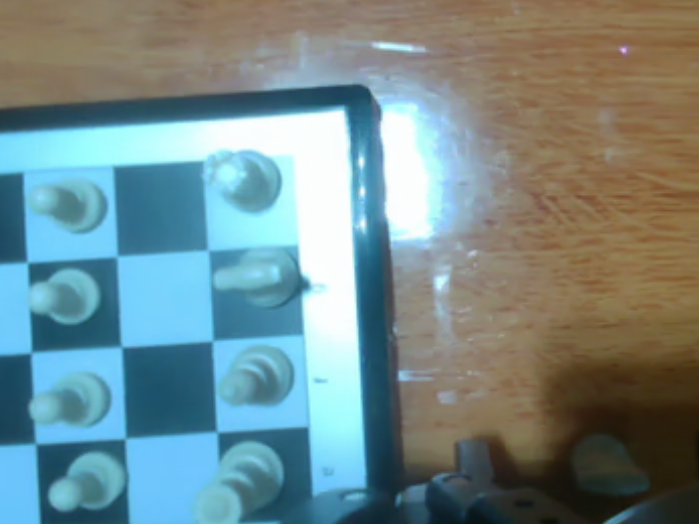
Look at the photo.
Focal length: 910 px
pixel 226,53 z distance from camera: 24.8 cm
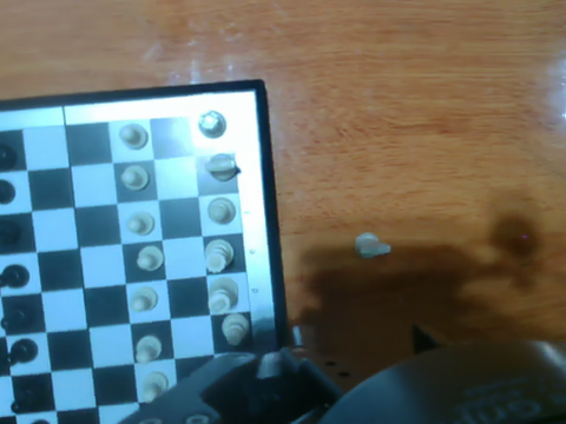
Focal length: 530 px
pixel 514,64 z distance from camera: 31.9 cm
